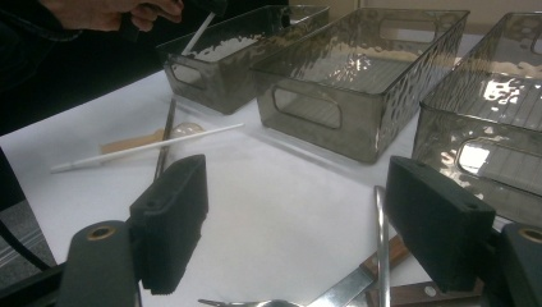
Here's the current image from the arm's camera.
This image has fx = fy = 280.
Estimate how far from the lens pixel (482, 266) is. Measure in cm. 6.4 centimeters
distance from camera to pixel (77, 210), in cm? 27.9 centimeters
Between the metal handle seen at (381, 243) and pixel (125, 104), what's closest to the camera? the metal handle seen at (381, 243)
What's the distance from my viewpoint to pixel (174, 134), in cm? 36.0 centimeters
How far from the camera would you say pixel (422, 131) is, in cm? 21.1 centimeters
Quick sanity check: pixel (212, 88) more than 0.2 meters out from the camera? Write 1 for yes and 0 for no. 1
